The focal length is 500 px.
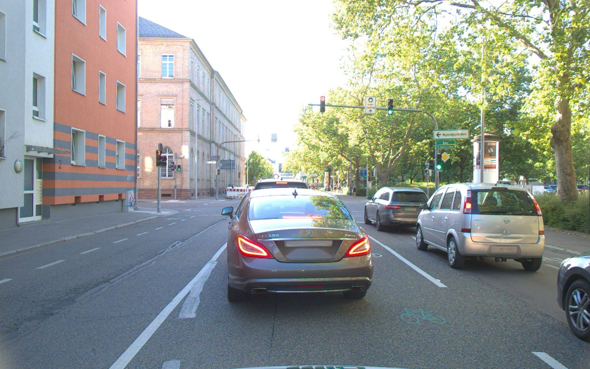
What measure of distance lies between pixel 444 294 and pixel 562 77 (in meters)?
13.2

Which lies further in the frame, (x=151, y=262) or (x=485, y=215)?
(x=151, y=262)

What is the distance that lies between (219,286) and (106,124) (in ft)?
57.8

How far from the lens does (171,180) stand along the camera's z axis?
145 ft

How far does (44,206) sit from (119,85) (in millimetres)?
9008

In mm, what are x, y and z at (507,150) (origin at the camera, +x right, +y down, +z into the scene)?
(20736, -2909, 49574)

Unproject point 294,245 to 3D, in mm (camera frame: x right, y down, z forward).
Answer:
(-61, 695, 5691)

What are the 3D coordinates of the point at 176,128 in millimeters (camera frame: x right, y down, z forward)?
(-10960, -4450, 44118)

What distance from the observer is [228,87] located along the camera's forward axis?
64.9 metres

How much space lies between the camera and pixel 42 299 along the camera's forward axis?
683cm

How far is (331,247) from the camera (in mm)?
5725

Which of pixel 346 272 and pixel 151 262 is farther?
pixel 151 262

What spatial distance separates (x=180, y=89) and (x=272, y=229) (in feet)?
134

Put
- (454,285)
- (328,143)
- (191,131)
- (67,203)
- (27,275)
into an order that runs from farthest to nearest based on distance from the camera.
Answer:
1. (328,143)
2. (191,131)
3. (67,203)
4. (27,275)
5. (454,285)

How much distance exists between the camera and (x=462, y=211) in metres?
9.38

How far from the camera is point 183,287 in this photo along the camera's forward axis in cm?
747

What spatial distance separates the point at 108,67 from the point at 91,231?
32.7 feet

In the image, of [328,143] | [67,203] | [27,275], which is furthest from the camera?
[328,143]

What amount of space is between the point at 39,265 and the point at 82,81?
41.8ft

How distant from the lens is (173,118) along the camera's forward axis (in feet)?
146

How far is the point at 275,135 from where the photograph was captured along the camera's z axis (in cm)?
4799

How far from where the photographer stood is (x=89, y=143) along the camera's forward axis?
20.8m
